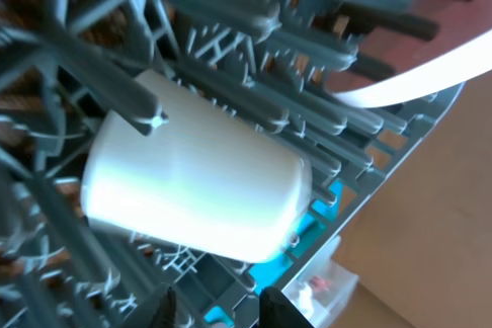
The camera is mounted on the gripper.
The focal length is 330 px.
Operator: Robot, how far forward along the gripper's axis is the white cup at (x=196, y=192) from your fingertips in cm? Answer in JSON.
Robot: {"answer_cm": 4.9}
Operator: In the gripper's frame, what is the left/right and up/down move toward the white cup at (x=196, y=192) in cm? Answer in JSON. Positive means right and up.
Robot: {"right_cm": -0.8, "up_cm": 0.9}
